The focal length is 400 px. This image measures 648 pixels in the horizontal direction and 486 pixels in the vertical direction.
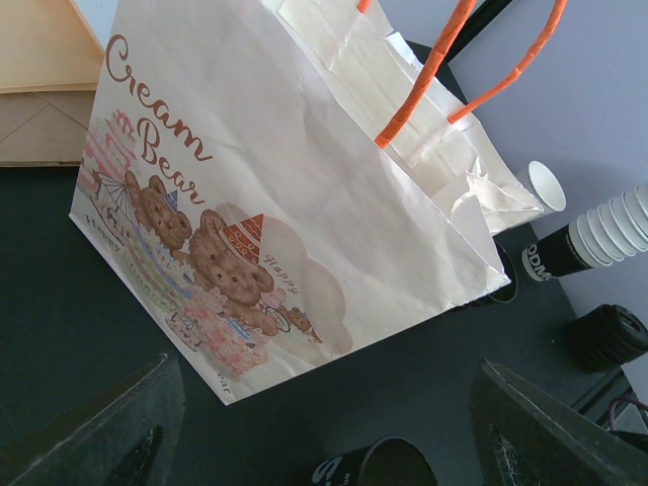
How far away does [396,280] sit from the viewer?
0.175 meters

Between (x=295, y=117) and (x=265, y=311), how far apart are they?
0.409ft

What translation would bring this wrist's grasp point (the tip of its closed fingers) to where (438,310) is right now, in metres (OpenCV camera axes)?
(0.049, -0.005, 0.078)

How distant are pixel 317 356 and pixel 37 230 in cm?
25.0

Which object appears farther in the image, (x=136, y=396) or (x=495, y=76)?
(x=495, y=76)

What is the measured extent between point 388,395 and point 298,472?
0.423 ft

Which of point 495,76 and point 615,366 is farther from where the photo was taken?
point 495,76

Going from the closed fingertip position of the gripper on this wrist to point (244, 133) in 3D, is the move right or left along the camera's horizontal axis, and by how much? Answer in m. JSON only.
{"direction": "left", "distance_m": 0.036}

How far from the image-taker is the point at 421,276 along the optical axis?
6.59 inches

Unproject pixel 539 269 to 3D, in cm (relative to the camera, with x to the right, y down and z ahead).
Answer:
(36.1, 4.0, 67.0)

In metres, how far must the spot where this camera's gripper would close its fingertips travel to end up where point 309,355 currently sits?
0.150

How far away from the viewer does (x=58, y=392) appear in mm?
281

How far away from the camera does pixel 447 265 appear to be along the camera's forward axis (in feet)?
0.517

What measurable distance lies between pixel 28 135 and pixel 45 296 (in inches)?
5.37

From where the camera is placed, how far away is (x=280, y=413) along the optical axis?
0.359m

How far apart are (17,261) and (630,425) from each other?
877 millimetres

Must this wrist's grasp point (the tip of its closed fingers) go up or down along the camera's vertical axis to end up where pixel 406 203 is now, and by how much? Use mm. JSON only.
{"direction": "up", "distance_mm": 49}

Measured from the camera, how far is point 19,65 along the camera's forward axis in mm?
333

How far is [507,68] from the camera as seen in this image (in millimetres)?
819

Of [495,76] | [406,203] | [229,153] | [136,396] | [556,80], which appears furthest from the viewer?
[495,76]

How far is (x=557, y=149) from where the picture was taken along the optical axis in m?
0.766

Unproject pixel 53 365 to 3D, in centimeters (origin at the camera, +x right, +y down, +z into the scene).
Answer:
(-19.8, 8.6, 28.6)

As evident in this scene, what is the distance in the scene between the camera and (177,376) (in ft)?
0.310

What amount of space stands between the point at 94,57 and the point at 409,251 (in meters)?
0.374

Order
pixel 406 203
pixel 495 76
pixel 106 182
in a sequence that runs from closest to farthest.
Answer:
pixel 406 203
pixel 106 182
pixel 495 76

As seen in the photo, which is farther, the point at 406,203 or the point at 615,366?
the point at 615,366

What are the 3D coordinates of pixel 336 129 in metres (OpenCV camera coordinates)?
(0.004, -0.043, 0.147)
